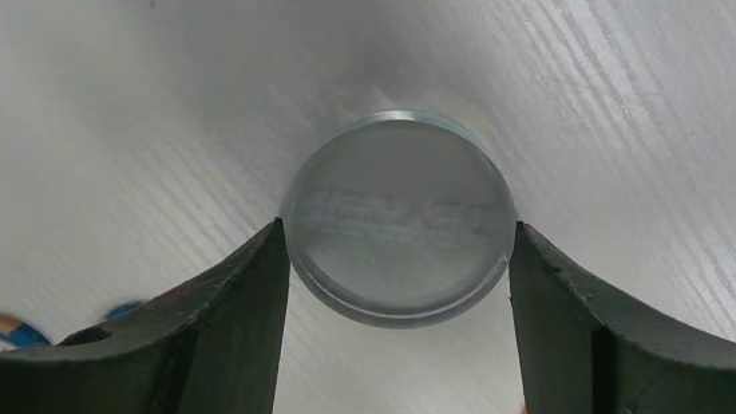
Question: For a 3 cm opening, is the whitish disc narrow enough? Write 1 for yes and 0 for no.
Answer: 0

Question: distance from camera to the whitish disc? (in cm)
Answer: That's 14.1 cm.

